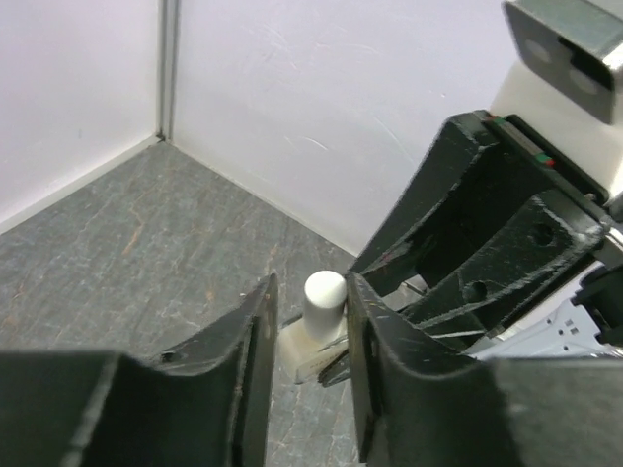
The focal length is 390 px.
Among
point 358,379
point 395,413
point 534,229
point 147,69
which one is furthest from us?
point 147,69

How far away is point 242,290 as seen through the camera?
2.318ft

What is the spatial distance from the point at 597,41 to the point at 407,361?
0.317 ft

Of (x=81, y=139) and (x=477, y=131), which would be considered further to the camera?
(x=81, y=139)

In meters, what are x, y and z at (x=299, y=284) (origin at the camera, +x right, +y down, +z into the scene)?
(-0.023, 0.100, 0.754)

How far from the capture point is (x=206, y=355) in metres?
0.08

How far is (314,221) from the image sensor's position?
2.869ft

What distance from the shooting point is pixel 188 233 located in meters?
0.75

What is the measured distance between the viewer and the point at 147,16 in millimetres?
718

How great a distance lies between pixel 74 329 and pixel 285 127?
0.52 metres

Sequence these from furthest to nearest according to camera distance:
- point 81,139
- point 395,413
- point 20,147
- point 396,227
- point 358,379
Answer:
1. point 81,139
2. point 20,147
3. point 396,227
4. point 358,379
5. point 395,413

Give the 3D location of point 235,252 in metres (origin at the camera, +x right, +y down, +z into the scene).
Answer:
(-0.148, 0.037, 0.758)

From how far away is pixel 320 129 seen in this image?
2.511ft

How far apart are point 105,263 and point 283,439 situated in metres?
0.41

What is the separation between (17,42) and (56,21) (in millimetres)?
67

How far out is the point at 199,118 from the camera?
0.88 m

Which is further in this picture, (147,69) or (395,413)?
(147,69)

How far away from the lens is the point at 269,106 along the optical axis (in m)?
0.79

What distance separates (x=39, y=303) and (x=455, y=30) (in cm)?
75.0

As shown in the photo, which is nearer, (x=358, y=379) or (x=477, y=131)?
(x=358, y=379)

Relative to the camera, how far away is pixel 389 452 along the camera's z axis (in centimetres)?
7.0

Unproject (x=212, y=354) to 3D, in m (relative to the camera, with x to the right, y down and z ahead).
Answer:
(-0.020, 0.025, 0.079)

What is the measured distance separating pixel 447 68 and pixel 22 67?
63.9 centimetres
